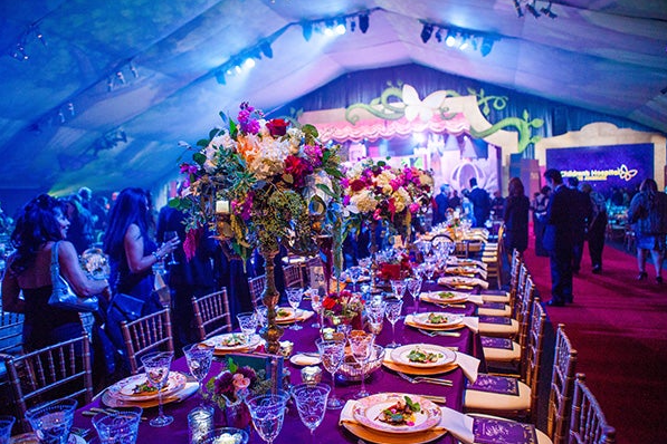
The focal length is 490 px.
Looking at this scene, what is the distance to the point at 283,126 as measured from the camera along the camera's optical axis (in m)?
1.95

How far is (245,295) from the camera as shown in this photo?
15.8ft

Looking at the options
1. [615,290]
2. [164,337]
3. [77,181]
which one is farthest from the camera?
[77,181]

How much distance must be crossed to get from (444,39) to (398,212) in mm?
7472

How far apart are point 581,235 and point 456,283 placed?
3.98 meters

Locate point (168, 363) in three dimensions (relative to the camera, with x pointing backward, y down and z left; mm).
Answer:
(-1649, 480, 562)

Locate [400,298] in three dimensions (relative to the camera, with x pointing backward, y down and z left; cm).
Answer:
(-286, 45, -40)

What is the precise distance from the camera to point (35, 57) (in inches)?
254

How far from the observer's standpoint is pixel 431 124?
41.2 ft

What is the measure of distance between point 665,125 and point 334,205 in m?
11.9

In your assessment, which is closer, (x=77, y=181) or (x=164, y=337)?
(x=164, y=337)

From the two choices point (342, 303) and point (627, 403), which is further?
point (627, 403)

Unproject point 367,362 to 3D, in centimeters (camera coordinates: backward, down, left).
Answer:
(-170, 49, -12)

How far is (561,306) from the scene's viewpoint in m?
6.03

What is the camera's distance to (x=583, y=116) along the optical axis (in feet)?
42.5

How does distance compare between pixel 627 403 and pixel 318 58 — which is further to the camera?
pixel 318 58

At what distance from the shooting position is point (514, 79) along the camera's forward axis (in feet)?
38.9

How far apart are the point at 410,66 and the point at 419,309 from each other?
12.7 meters

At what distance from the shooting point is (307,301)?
3.36m

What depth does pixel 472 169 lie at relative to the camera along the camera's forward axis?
47.7 feet

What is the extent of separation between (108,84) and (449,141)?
32.8 feet

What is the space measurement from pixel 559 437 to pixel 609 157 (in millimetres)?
13111

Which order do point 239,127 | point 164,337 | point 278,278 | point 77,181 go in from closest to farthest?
1. point 239,127
2. point 164,337
3. point 278,278
4. point 77,181
